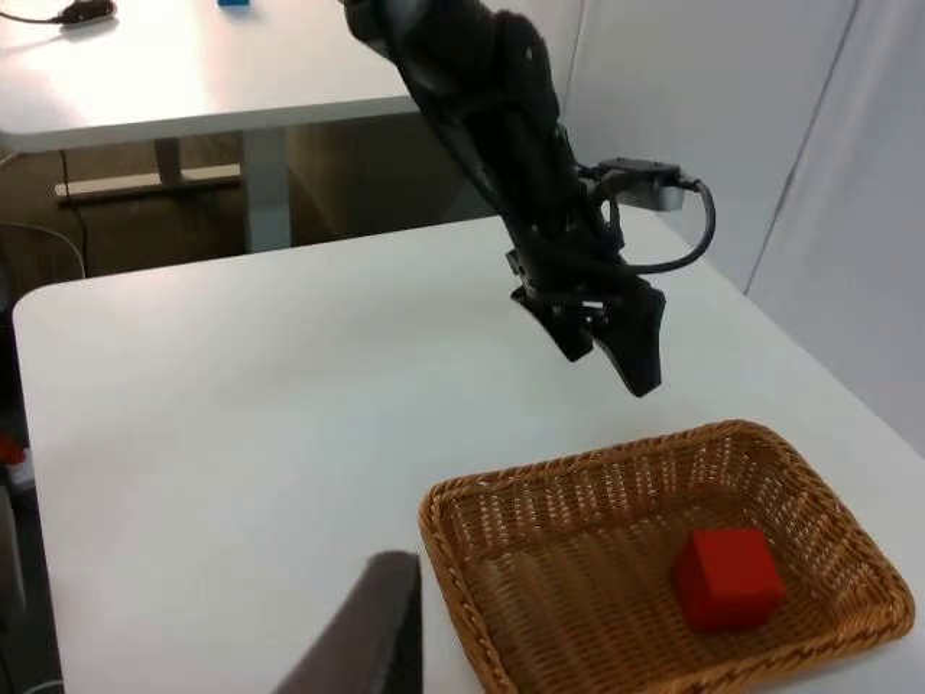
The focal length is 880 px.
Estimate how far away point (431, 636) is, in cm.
58.6
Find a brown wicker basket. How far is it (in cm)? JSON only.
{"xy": [479, 548], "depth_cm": 61.7}
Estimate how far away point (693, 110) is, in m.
0.933
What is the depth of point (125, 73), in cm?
114.4
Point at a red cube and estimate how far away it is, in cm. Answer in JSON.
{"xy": [730, 577], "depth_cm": 56.5}
